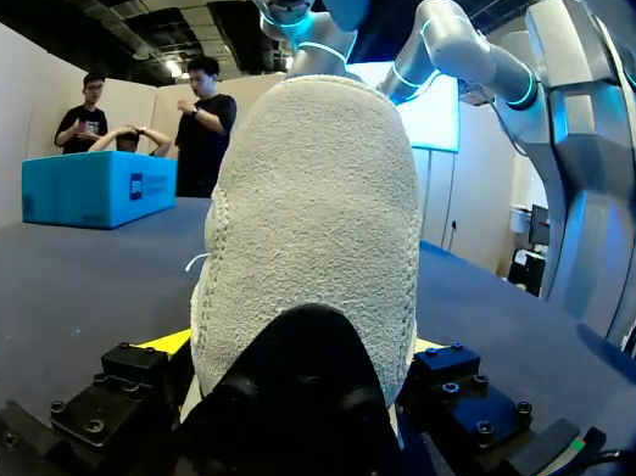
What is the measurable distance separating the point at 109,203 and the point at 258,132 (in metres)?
0.41

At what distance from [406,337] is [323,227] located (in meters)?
0.05

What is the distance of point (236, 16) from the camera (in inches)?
122.05

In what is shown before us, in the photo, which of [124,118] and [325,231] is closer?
[325,231]

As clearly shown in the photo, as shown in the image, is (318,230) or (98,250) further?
(98,250)

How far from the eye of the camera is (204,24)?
123.85 inches

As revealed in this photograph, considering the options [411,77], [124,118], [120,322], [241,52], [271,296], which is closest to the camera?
[271,296]

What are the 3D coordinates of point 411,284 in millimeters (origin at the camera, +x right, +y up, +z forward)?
(34, -17, 88)

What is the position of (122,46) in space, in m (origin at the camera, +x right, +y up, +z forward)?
(-3.670, 3.769, 2.822)

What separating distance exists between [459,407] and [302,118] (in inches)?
4.50

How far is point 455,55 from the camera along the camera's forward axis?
0.34m

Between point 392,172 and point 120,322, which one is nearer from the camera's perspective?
point 392,172

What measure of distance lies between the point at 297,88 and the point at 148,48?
5.89 metres

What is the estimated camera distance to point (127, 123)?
1926mm

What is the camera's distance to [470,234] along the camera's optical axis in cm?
234.4

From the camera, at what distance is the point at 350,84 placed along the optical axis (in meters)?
0.10

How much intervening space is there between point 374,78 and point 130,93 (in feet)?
7.89

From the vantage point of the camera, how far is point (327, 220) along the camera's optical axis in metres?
0.08

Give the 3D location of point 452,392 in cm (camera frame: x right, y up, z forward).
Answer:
(4.6, -5.1, 6.6)

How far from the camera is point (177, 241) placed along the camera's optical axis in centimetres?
34.1

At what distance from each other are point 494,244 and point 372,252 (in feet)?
9.75

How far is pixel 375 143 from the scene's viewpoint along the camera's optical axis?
0.308ft

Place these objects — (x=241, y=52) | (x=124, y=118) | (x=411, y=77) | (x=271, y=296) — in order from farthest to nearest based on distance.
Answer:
1. (x=241, y=52)
2. (x=124, y=118)
3. (x=411, y=77)
4. (x=271, y=296)
